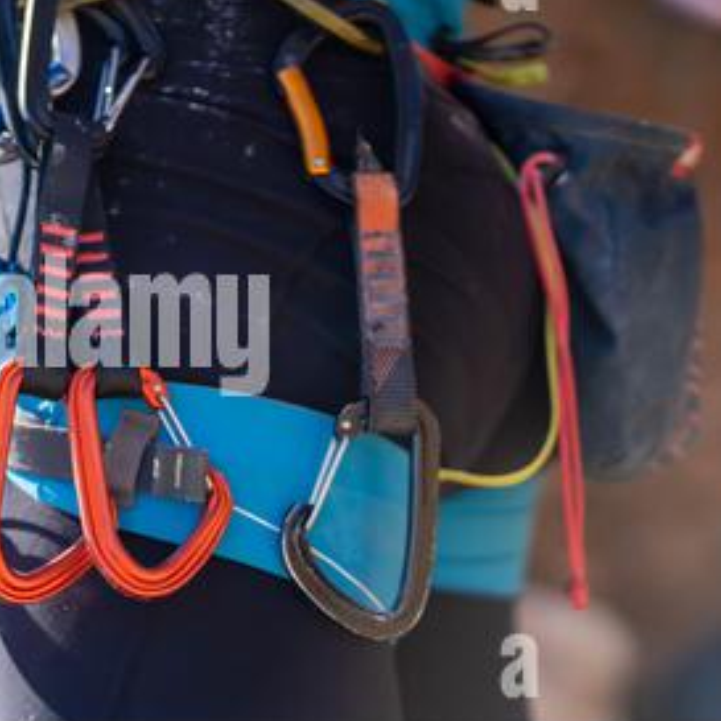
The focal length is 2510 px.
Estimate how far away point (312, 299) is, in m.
1.000
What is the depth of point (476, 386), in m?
1.060
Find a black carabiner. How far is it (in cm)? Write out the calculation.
Pixel: (415, 548)
Opposite edges: (334, 619), (439, 426)
Span in pixels = √((439 - 334)² + (619 - 426)²) = 220 px
True span ≈ 8.7 cm
Depth = focal length × true span / span in pixels = 2510 × 8.7 / 220 = 99.3 cm
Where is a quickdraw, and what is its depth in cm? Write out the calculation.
Pixel: (376, 323)
Opposite edges: (365, 1), (381, 640)
Span in pixels = √((381 - 365)² + (640 - 1)²) = 639 px
True span ≈ 25.3 cm
Depth = focal length × true span / span in pixels = 2510 × 25.3 / 639 = 99.4 cm
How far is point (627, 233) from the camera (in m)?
1.141
